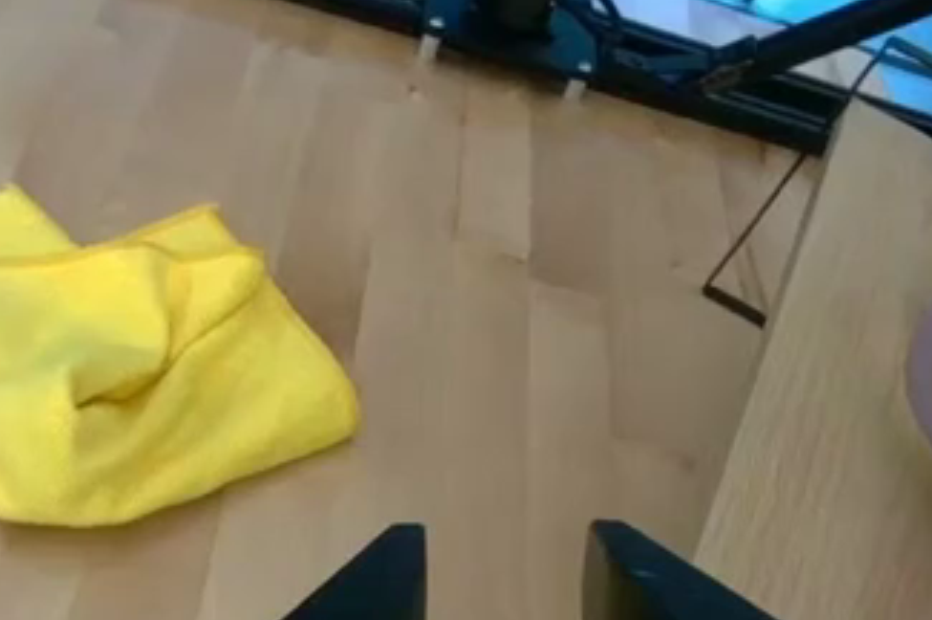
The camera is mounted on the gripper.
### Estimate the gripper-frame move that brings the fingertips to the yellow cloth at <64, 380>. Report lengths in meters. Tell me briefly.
It's 0.146 m left, 0.057 m down and 0.234 m forward.

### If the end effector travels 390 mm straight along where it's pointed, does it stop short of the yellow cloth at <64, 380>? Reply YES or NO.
NO

